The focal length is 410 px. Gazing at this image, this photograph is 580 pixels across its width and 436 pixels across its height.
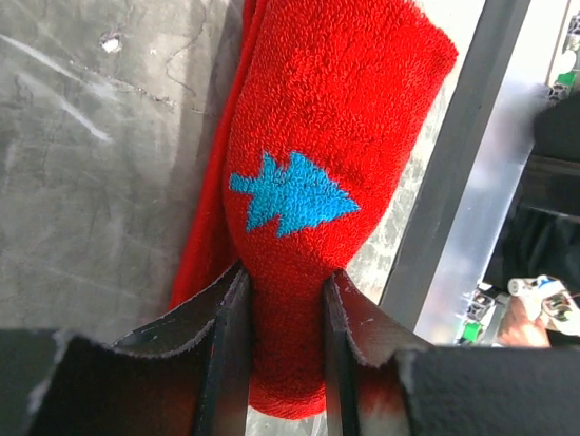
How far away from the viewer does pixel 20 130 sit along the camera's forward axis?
0.089 m

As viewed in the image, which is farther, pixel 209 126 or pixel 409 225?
pixel 409 225

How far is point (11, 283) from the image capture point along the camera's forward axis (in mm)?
98

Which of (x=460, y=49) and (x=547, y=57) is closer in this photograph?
(x=460, y=49)

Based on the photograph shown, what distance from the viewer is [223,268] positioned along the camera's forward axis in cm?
14.4

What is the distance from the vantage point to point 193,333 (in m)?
0.079

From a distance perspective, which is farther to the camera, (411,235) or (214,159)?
(411,235)

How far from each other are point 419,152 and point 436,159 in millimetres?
39

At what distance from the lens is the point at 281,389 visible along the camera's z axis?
13.1 centimetres

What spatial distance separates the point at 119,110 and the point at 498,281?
3.382 feet

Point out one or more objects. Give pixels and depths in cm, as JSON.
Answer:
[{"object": "red towel", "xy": [330, 96], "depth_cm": 10.6}]

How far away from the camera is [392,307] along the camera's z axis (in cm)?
34.5

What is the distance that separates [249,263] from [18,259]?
58 millimetres

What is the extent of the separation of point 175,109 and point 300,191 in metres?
0.042

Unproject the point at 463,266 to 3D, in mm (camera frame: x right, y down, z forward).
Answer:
(235, 66, 548)

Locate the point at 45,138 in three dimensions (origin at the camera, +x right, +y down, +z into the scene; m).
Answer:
(-0.054, -0.018, 0.093)

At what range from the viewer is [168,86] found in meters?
0.113

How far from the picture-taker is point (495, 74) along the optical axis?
362 mm
